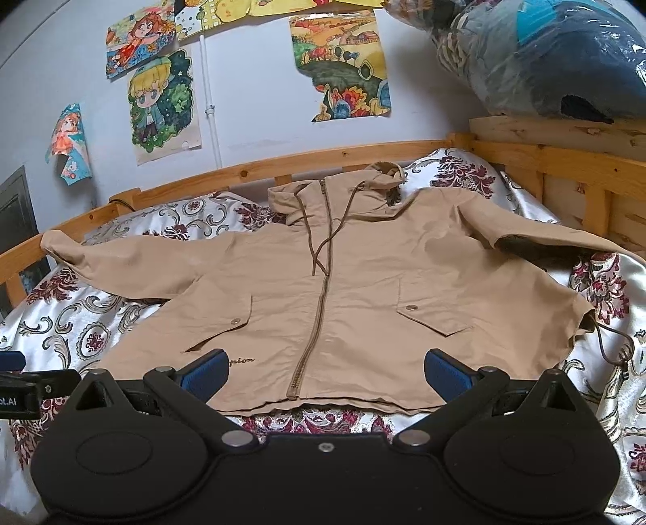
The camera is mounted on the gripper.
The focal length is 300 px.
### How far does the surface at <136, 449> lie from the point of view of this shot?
Around 4.5cm

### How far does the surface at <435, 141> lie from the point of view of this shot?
Around 78.6cm

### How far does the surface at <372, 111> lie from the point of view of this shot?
Around 81.2cm

